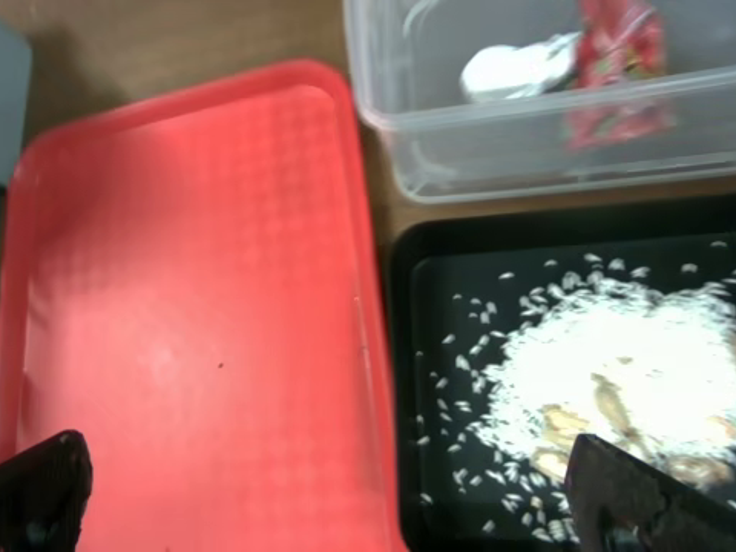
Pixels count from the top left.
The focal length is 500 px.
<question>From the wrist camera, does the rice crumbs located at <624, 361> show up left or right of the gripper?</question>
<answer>Right</answer>
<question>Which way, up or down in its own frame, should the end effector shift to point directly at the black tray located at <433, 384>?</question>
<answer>Down</answer>
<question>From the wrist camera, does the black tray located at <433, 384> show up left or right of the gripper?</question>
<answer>Right</answer>
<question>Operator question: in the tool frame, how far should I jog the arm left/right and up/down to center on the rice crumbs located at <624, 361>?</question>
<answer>Right 16.6cm and down 8.8cm</answer>
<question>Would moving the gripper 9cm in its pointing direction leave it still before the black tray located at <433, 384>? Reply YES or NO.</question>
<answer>YES</answer>
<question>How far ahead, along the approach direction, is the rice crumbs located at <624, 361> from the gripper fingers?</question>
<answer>Approx. 16.2cm</answer>
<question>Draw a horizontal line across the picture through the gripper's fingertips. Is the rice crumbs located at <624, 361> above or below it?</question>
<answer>Above</answer>
